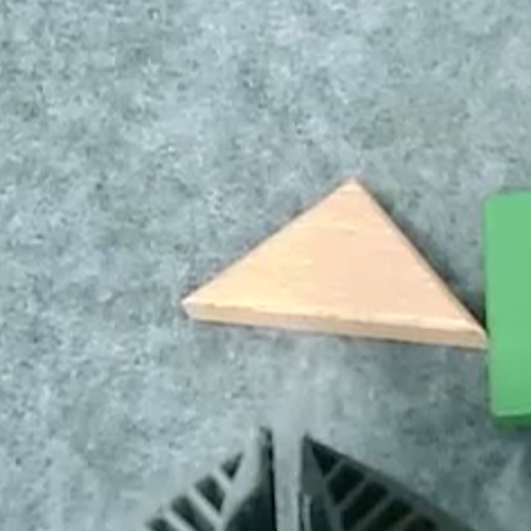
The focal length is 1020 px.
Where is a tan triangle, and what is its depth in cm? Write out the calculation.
Location: (340, 280)
Endpoints: (333, 334), (349, 182)
Size in pixels = √((349 - 333)² + (334 - 182)²) = 153 px
Actual size ≈ 2.7 cm
Distance = focal length · actual size / size in pixels = 1020 · 2.7 / 153 = 18.0 cm
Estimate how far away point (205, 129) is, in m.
0.18
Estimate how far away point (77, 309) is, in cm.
18.0
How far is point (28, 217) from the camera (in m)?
0.18
